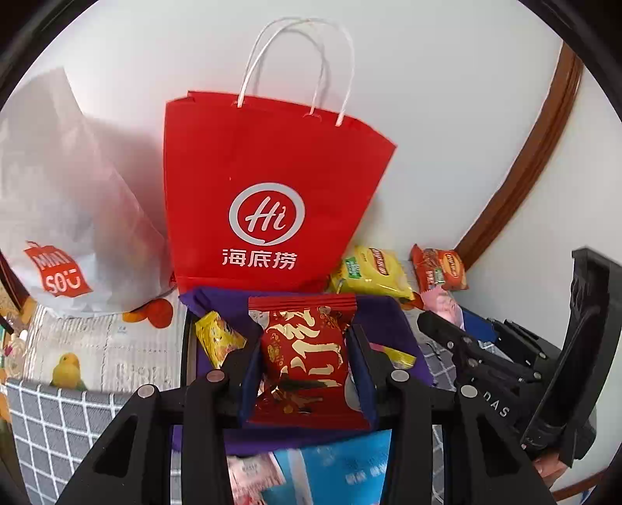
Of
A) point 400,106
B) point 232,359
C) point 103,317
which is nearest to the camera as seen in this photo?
point 232,359

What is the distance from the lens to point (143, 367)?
232mm

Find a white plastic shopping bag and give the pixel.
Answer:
(66,218)

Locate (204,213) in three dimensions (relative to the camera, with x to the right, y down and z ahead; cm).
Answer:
(-10.9, -6.0, 23.3)

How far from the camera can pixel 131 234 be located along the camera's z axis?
22.4cm

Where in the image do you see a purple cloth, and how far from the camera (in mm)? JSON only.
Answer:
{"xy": [389, 323], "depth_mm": 386}

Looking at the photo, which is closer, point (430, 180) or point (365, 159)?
point (365, 159)

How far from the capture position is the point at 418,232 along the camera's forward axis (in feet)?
1.676

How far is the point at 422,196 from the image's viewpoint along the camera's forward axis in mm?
431

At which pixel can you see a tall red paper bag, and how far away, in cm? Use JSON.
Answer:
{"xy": [268, 187], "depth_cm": 23.0}

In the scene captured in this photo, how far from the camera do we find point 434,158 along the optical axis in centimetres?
36.2

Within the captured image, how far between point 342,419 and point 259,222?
0.719 ft

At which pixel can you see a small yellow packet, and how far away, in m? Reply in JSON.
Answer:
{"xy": [218, 338], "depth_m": 0.246}

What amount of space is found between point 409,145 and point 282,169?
25.3 cm

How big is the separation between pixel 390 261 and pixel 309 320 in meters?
0.400

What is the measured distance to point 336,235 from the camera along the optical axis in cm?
29.7

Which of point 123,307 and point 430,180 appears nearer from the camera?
point 123,307

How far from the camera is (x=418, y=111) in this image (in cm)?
28.4

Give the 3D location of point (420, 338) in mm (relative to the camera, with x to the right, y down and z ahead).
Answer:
(207, 126, 393)

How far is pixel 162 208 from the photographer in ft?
1.000

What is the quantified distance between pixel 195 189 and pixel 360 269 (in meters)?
0.299
